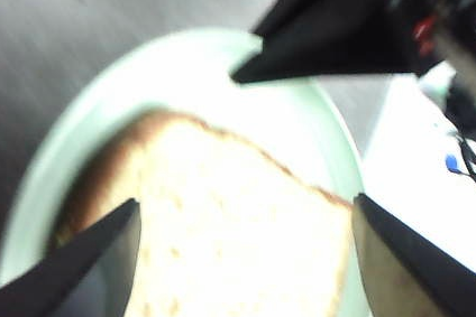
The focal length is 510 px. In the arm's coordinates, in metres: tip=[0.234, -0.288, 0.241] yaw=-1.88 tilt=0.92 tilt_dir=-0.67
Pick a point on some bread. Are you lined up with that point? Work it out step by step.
Bread: pixel (240, 255)
Going straight down, the gripper lands at: (168, 257)
Gap right in the image ≈ 0.031 m
Gap up in the image ≈ 0.004 m
Image right, in the arm's axes = (cos(yaw), sin(yaw)) = (cos(-1.88), sin(-1.88)) = (-0.304, -0.953)
Image up, in the arm's axes = (-sin(yaw), cos(yaw)) = (0.953, -0.304)
Move = gap right × image right + gap up × image up = 0.031 × (-0.304, -0.953) + 0.004 × (0.953, -0.304) = (-0.006, -0.031) m
Target = tip + move = (0.234, -0.288) + (-0.006, -0.031) = (0.228, -0.319) m
Length of the move = √((-0.006)² + (-0.031)²) = 0.032 m
Lined up (within 0.02 m)? 0.032 ≥ 0.02, so no
